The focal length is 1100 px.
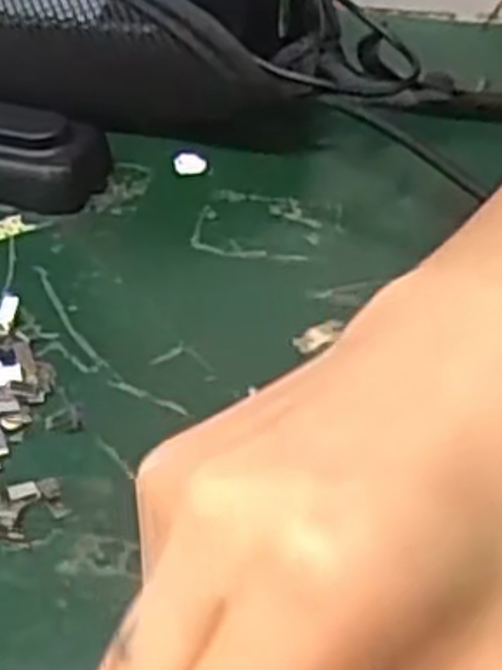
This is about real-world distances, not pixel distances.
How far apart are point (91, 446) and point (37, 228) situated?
0.129m

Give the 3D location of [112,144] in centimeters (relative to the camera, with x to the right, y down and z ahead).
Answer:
(-6.2, -8.4, 48.1)

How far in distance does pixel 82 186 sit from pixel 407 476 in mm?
303

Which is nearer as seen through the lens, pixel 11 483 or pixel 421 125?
pixel 11 483

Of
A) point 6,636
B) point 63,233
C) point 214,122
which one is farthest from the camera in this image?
point 214,122

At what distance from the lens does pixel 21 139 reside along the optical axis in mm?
446

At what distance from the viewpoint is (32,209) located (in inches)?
17.62

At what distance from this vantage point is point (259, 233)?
43.8 cm

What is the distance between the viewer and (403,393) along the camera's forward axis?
199mm

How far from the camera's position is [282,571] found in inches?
6.43

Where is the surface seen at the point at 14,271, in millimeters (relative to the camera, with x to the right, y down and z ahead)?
(-91, -24, 418)

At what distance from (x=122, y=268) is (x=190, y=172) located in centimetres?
7.9

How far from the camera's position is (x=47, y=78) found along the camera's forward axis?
0.484 meters

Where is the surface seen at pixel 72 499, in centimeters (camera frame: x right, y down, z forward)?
(-5.3, 4.9, 32.5)

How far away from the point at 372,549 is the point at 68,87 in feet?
1.188

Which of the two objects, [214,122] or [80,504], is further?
[214,122]

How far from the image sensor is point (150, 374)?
1.224 ft

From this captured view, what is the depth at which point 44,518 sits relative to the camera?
320mm

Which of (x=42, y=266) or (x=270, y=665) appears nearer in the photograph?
(x=270, y=665)

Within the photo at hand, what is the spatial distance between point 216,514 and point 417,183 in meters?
0.333

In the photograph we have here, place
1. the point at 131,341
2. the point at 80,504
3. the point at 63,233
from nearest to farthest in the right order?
the point at 80,504, the point at 131,341, the point at 63,233

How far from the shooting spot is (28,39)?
0.475 m

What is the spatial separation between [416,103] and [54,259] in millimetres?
190
